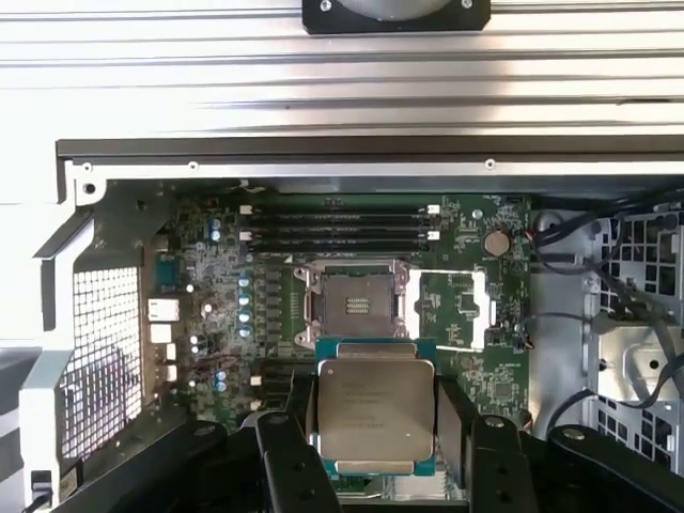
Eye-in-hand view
How far off is the cpu @ (376, 413) from whoever took this picture? Answer in centimeters. Just the number.
Answer:
15.6
Estimate the real-world distance between the cpu @ (376, 413) and the surface at (583, 348). Answer in centimeters. Just the number.
Answer:
29.1
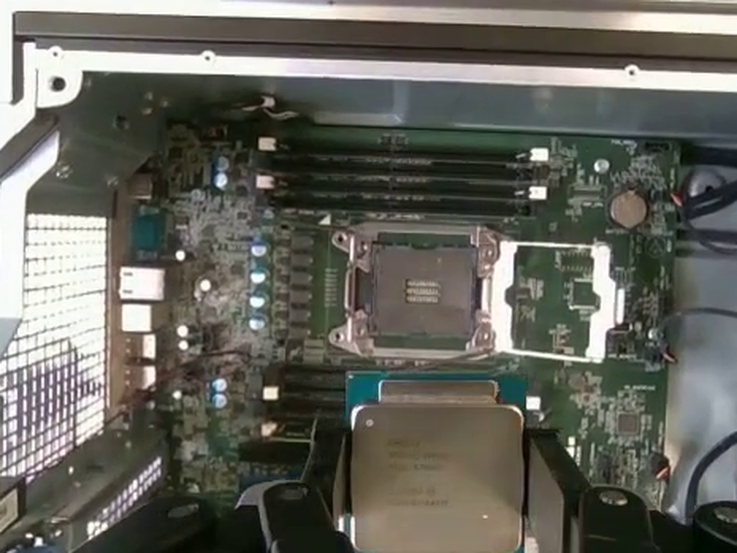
How far off is the surface at (401, 420) from whoever took this picture? Answer in centimeters. Just the number.
Answer:
15.6
Estimate the real-world distance between the cpu @ (438, 482) and the surface at (690, 260). Answer in centimeters. Just the number.
Answer:
27.9
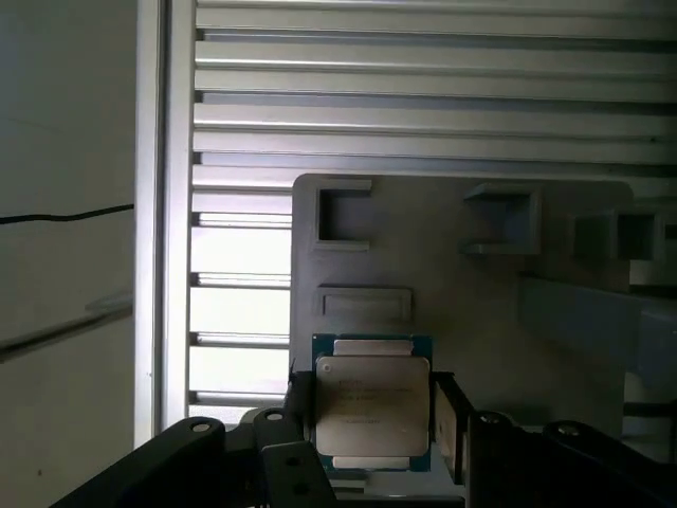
How far off is the surface at (337, 258) from whoever took this picture? Answer in centimeters. Just the number.
Answer:
26.5
Estimate the real-world distance between the cpu @ (372, 407) and the surface at (337, 258). Answer in centimeters. Just the number.
Answer:
12.5
